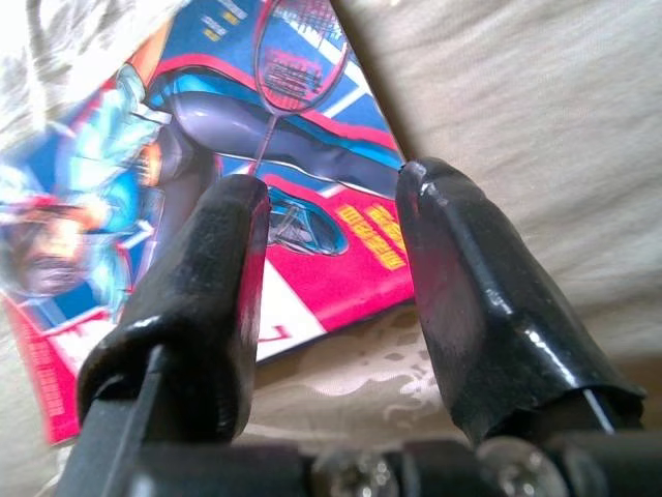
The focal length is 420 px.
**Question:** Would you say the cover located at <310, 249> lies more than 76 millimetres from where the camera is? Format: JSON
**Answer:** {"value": true}

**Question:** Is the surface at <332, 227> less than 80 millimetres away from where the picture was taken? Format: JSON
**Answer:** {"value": false}

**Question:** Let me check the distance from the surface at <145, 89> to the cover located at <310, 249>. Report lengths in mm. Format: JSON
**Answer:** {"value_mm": 120}

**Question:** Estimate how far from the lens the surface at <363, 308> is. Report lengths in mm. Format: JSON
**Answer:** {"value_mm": 151}

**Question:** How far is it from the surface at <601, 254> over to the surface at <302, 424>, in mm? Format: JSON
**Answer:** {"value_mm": 120}

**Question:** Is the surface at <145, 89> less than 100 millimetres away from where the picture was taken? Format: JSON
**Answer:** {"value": false}

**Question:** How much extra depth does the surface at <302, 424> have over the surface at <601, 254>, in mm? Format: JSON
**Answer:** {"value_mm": 43}

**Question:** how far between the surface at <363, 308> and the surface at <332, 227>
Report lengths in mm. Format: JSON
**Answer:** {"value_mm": 32}

